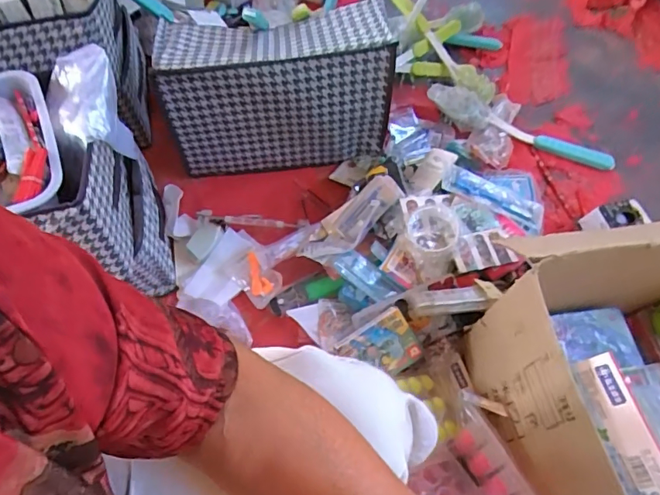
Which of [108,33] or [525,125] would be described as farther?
[525,125]

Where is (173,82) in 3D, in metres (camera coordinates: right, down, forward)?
(-0.258, -0.272, 0.774)

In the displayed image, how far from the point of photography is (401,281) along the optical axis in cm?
80.2

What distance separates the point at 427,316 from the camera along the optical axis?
75.8 centimetres

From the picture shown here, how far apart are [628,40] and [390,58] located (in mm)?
741

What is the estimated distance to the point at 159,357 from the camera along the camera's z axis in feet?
0.783

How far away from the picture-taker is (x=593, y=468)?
527 mm

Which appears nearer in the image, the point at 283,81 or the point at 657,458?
the point at 657,458

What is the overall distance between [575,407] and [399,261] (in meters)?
0.347

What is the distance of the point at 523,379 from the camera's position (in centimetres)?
62.8

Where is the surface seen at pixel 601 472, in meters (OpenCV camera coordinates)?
(0.273, 0.228, 0.519)

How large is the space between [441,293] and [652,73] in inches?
32.17

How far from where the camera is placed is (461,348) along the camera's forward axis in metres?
0.794

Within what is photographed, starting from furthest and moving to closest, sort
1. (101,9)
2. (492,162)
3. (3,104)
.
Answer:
(492,162), (101,9), (3,104)

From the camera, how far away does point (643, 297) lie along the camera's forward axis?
769 mm

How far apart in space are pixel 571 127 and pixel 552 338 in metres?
0.691

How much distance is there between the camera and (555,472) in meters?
0.583

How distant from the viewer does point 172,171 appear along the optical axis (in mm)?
1017

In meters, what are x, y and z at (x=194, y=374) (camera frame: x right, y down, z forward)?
(-0.076, 0.071, 0.266)

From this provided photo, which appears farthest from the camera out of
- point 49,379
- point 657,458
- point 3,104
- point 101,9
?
point 101,9

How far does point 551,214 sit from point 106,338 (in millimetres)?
930

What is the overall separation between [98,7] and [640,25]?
123.6 centimetres

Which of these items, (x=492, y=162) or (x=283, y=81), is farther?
(x=492, y=162)
